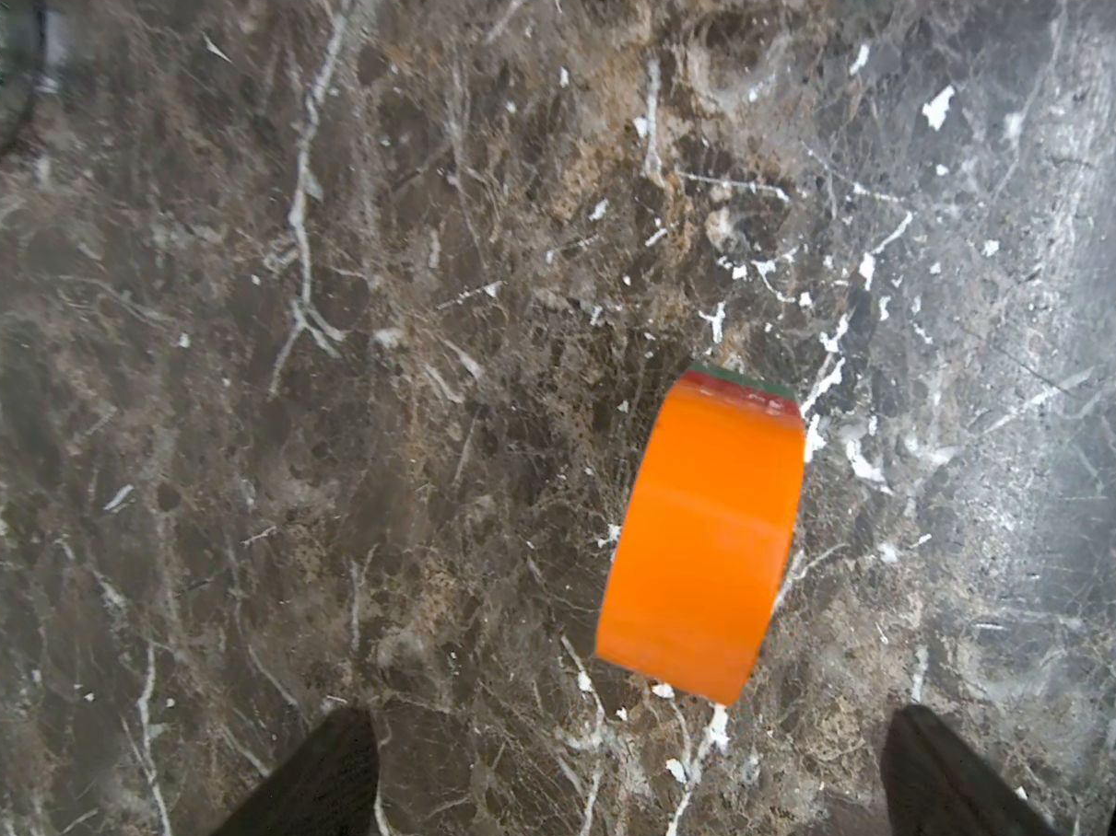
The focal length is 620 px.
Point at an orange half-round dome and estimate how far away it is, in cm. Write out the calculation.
Pixel: (697, 529)
Opposite edges: (627, 510), (788, 559)
Span in pixels = √((788 - 627)² + (559 - 510)²) = 168 px
Physical span ≈ 3.2 cm
Distance = focal length × physical span / span in pixels = 620 × 3.2 / 168 = 11.8 cm
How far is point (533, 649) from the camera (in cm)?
30.4
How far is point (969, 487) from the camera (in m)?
0.248
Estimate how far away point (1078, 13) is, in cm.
21.5
